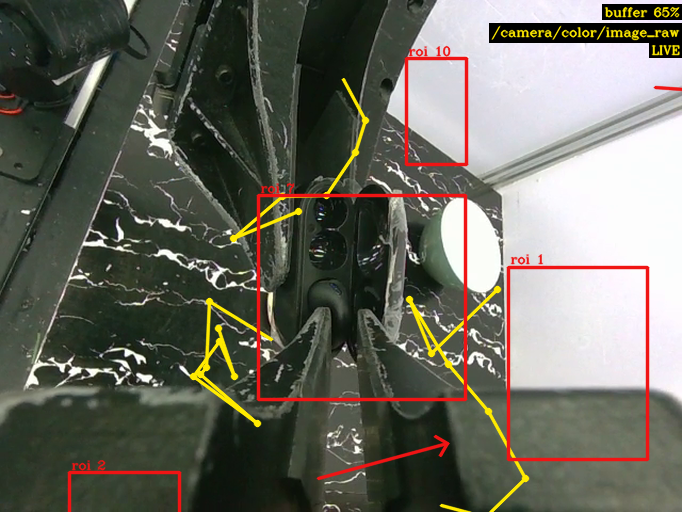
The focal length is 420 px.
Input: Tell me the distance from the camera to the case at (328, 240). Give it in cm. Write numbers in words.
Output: Fifteen centimetres
